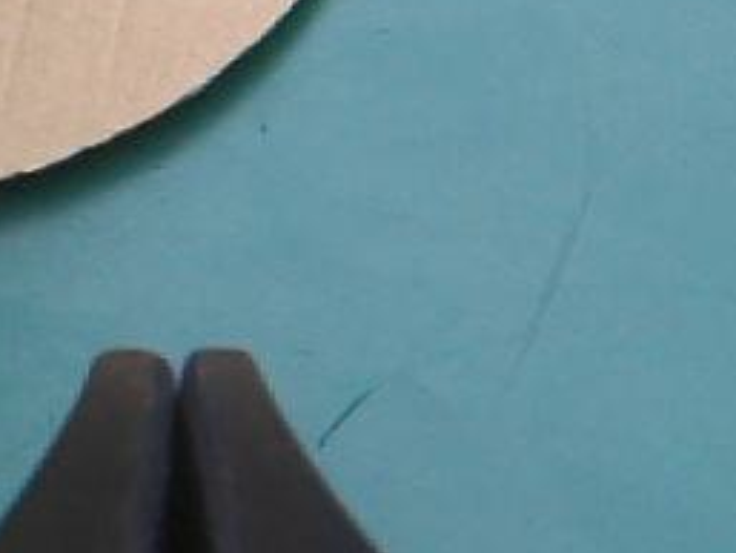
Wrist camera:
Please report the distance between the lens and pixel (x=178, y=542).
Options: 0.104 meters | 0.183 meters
0.104 meters
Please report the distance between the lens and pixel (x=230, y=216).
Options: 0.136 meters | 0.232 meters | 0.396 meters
0.232 meters
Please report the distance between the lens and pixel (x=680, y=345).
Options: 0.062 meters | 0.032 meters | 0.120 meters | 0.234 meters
0.234 meters
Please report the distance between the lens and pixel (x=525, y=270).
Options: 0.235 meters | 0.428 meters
0.235 meters
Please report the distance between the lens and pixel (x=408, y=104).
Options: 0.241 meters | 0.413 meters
0.241 meters
